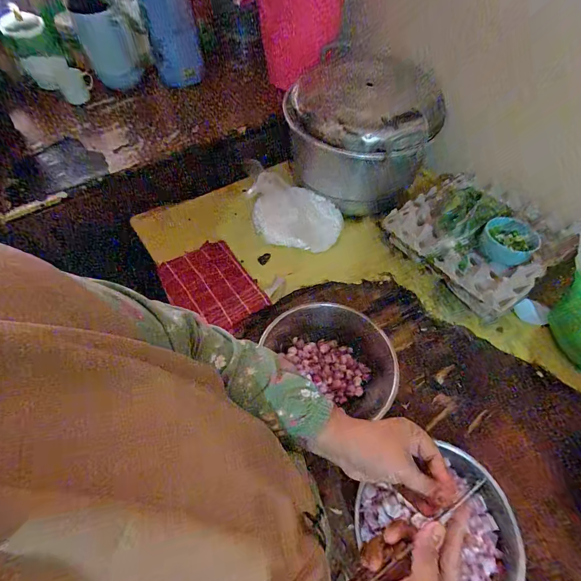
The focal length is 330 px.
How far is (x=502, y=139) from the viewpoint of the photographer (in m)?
0.796

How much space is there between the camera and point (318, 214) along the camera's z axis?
33.09 inches

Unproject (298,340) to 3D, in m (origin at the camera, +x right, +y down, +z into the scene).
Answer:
(0.015, 0.098, 0.647)

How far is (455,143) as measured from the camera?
79.7 centimetres

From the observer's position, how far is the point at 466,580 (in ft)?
1.423

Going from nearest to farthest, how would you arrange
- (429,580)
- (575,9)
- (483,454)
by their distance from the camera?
(429,580) < (483,454) < (575,9)

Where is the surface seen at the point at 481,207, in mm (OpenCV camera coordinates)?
(395, -172, 685)

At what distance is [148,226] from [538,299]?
0.901 metres

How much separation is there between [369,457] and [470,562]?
0.894 ft

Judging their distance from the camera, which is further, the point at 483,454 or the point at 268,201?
the point at 268,201

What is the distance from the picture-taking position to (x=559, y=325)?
0.661 meters

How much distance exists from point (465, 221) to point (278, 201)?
418mm

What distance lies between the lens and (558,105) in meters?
0.744

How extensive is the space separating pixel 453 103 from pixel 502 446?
0.697 metres

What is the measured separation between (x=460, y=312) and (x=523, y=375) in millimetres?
169

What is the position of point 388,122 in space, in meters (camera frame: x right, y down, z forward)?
(0.204, -0.348, 0.684)

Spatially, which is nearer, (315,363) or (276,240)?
(315,363)

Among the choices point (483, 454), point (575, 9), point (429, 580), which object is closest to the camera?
point (429, 580)

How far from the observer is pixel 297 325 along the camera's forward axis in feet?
2.090

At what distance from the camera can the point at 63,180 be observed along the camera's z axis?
77.8 cm

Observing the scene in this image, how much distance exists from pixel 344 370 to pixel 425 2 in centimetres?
62.8

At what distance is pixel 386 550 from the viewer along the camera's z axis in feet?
1.010

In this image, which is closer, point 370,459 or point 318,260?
point 370,459
